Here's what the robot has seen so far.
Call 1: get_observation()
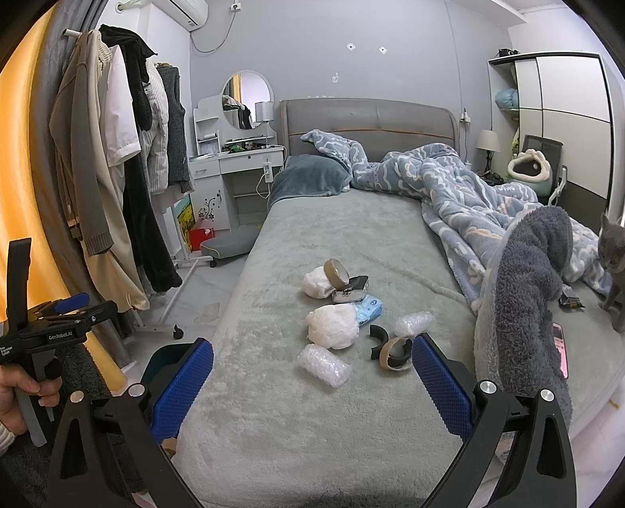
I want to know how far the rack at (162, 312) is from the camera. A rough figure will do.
1051 millimetres
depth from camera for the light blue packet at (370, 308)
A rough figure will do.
374 millimetres
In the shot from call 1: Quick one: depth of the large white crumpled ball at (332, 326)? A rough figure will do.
305 millimetres
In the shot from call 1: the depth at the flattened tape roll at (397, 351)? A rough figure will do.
303 millimetres
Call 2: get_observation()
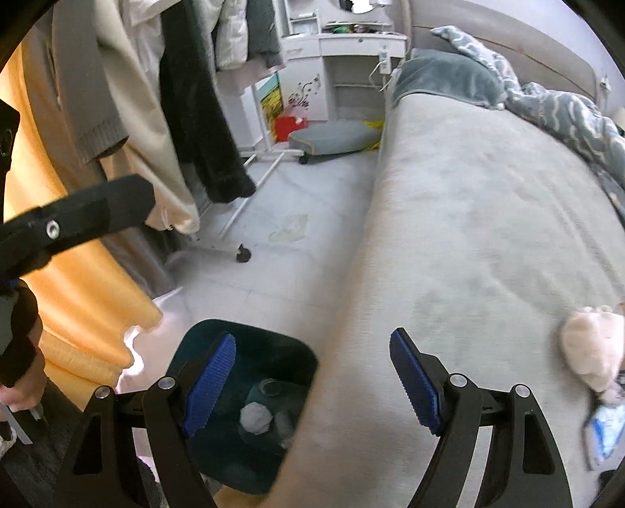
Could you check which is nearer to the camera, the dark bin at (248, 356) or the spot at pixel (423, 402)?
the spot at pixel (423, 402)
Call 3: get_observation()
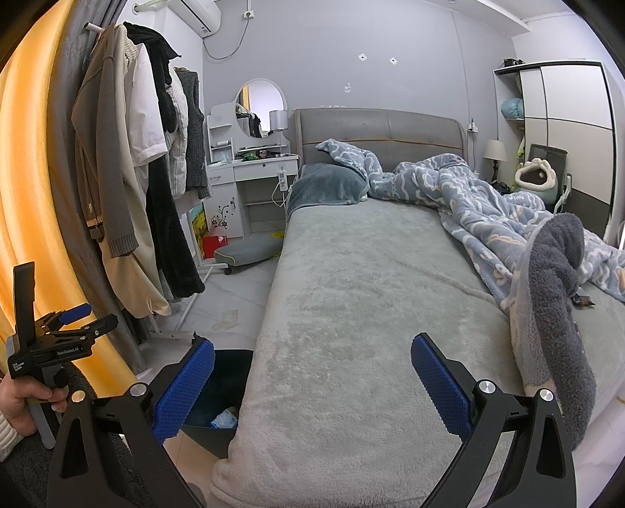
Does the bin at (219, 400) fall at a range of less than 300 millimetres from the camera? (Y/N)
N
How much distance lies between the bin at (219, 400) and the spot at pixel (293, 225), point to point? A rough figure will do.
670 millimetres
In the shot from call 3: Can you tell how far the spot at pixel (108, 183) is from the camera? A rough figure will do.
423 millimetres
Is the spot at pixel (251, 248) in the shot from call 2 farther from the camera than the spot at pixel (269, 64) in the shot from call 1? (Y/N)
N
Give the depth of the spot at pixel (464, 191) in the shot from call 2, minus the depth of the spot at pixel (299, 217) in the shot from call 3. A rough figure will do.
-776 millimetres
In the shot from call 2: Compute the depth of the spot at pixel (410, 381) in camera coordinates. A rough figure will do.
82 millimetres
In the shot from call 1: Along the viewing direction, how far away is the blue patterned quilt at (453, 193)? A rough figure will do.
677 millimetres
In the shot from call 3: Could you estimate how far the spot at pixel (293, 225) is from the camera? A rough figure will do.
934 millimetres
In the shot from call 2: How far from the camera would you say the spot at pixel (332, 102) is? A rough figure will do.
1408 millimetres
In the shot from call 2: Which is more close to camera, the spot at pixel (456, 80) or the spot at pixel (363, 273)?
the spot at pixel (363, 273)
